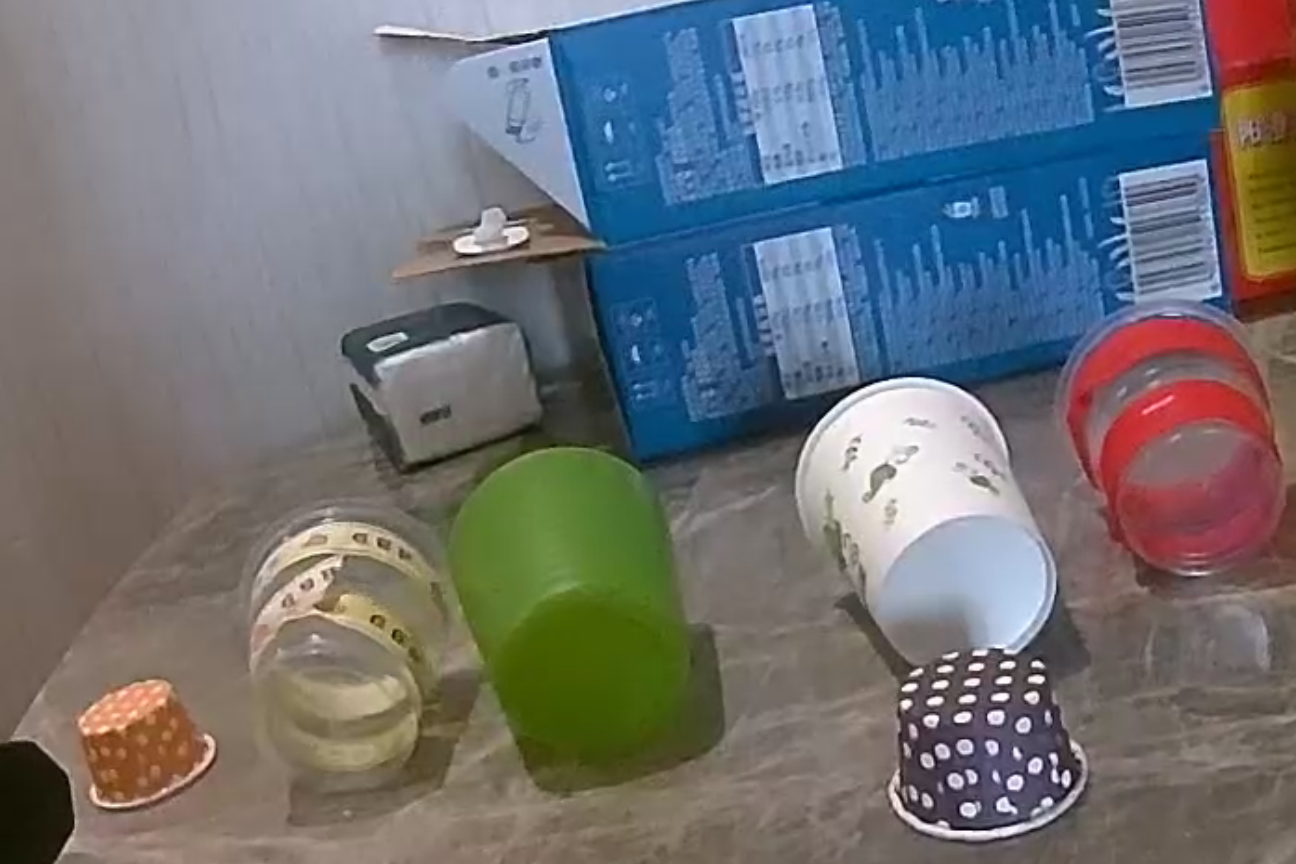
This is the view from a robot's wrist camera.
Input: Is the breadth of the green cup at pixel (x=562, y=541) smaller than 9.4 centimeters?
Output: Yes
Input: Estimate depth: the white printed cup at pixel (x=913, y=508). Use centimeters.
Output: Approx. 38.0 centimeters
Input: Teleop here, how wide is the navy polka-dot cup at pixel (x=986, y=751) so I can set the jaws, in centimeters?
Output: Approx. 4.5 centimeters
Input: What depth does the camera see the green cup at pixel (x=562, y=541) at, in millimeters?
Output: Approx. 390 millimeters
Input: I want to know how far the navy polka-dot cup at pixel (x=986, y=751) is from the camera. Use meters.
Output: Approx. 0.314 meters
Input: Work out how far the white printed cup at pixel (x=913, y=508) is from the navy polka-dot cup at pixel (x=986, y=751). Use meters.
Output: Approx. 0.089 meters
